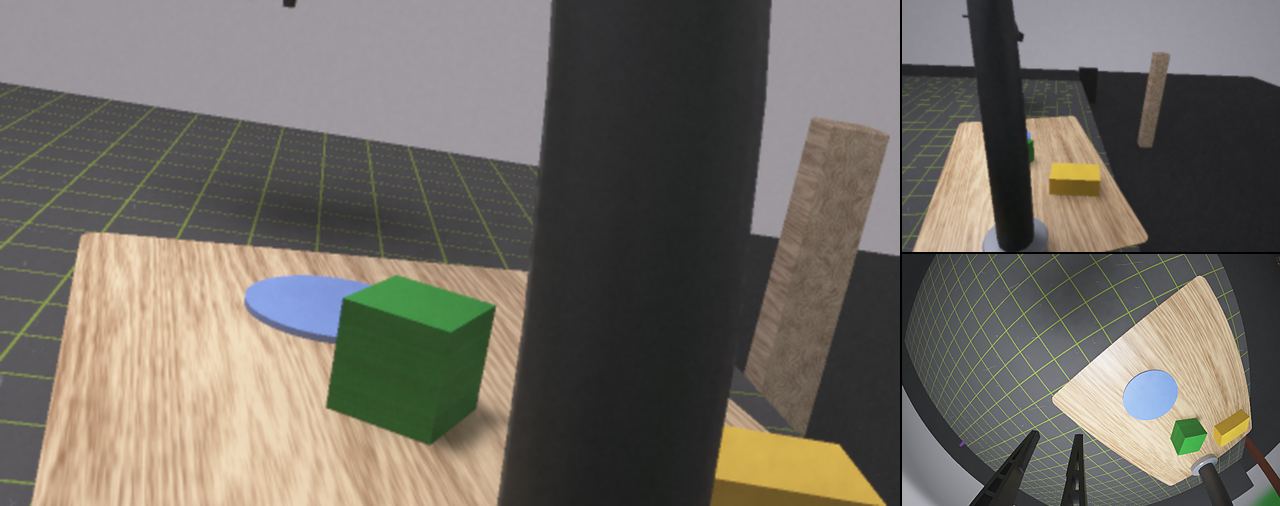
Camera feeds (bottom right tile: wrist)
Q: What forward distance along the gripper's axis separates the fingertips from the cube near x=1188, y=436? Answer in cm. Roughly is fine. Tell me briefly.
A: 10 cm or so.
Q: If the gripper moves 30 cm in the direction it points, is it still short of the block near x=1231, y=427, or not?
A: No
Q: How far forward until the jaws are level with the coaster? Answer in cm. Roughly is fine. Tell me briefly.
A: 15 cm from the fingertips.
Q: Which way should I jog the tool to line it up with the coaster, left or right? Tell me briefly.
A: Should be right.
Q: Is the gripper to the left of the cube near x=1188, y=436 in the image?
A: Yes
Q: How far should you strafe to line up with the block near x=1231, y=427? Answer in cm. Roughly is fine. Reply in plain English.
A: 32 cm to the right to line up with the block near x=1231, y=427.
